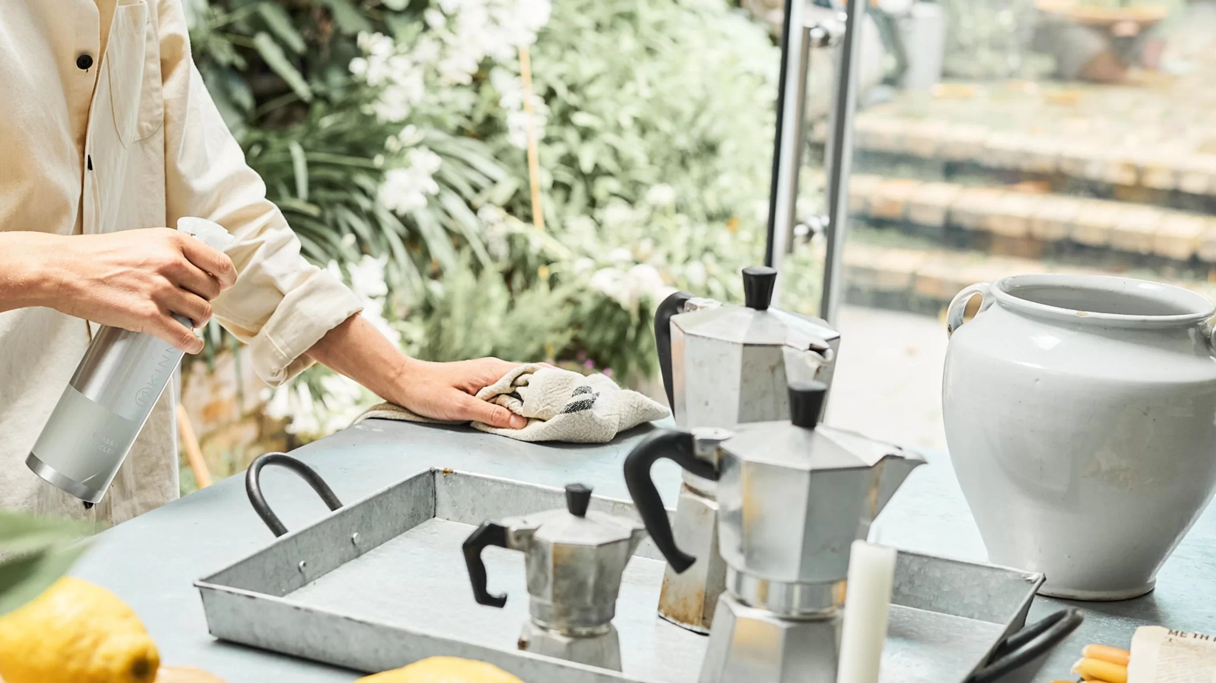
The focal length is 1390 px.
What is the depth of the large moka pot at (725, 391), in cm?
118.5
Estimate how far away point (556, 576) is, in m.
1.028
